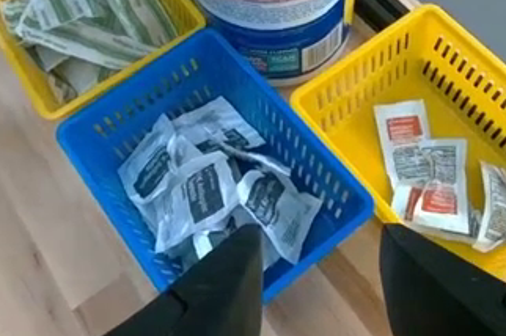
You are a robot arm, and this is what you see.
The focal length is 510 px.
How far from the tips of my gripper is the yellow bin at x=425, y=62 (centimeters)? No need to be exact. It's 26 cm.
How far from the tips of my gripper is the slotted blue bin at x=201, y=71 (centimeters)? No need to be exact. It's 24 cm.
